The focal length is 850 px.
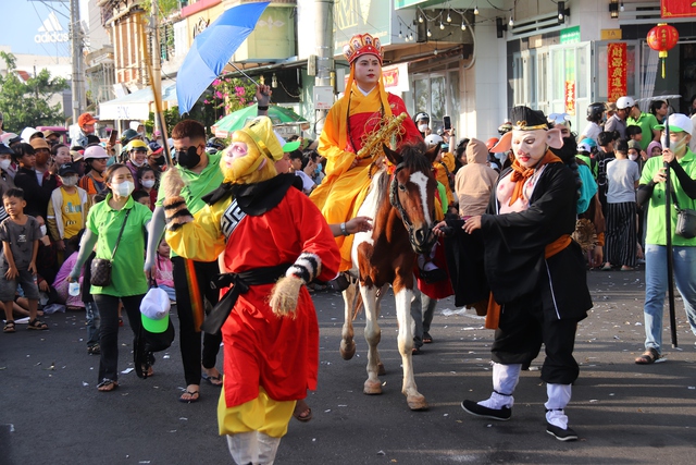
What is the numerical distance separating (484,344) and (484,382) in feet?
4.76

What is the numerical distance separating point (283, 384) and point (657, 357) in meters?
4.32

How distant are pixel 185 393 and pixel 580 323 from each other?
15.9 feet

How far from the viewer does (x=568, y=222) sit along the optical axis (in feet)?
18.9

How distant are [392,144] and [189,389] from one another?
108 inches

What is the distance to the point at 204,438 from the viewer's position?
6.14 meters

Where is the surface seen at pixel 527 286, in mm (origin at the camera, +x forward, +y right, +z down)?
(5793, 1231, 372)

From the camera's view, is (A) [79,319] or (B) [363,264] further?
(A) [79,319]

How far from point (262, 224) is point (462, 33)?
1813 cm

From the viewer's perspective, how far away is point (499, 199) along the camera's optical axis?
20.2 feet

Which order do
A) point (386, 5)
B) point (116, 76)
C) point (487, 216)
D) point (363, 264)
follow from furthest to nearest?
point (116, 76), point (386, 5), point (363, 264), point (487, 216)

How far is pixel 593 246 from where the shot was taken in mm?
7445

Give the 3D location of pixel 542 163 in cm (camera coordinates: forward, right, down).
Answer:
(585, 134, -47)

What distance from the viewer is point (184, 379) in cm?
782

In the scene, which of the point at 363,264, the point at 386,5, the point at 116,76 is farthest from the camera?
the point at 116,76

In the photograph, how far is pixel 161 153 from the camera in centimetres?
1366

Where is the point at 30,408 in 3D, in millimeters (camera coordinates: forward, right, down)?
(7074, -2648, 1472)

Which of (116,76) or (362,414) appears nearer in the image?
(362,414)

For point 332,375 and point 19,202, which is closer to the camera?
point 332,375

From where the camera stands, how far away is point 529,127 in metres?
5.79

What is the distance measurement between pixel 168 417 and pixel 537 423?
9.36 feet

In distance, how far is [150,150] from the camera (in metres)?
14.0

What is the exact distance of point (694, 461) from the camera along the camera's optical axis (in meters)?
5.36
